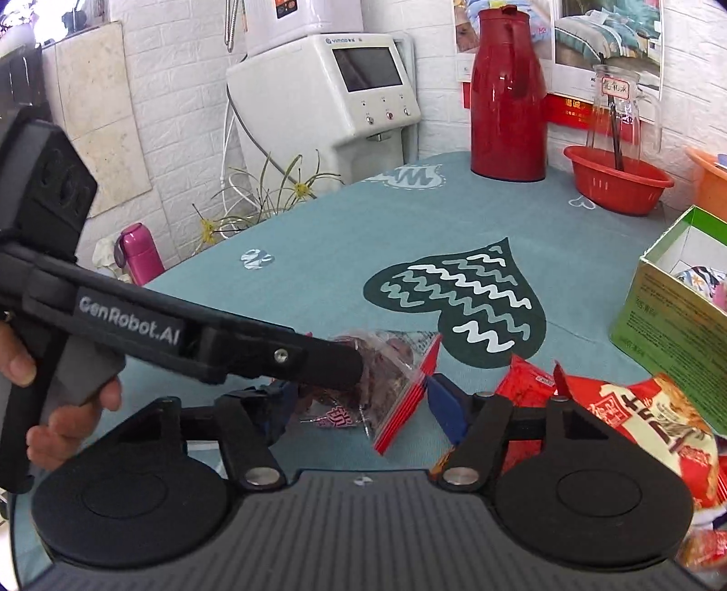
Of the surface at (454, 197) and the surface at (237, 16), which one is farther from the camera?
surface at (237, 16)
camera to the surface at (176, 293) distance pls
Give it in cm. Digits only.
31.2
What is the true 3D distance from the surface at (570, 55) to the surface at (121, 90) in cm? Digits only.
100.1
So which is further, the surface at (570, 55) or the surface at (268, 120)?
surface at (268, 120)
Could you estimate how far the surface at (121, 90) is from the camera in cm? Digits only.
58.3
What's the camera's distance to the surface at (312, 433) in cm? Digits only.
17.4
